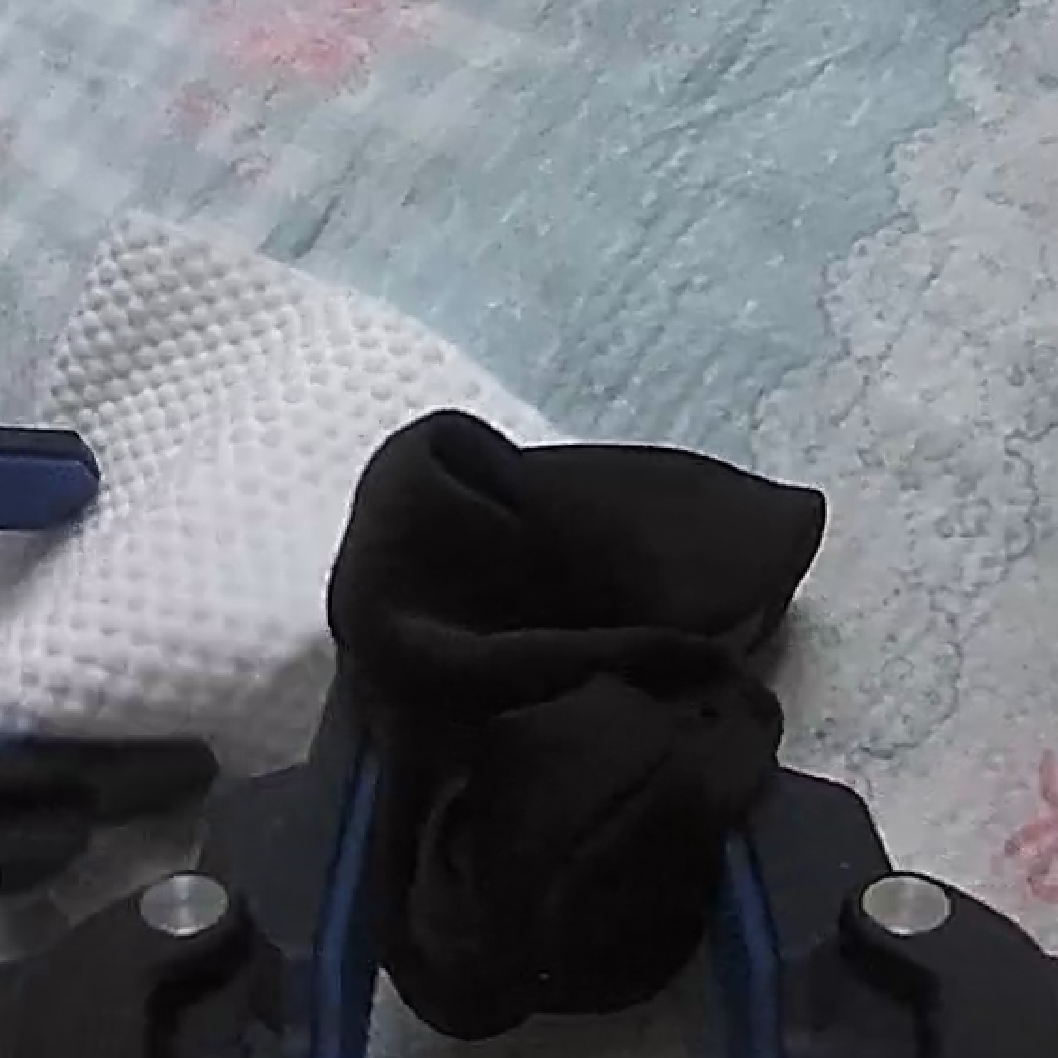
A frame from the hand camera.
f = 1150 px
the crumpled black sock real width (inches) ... 1.6
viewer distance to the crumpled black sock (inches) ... 3.7
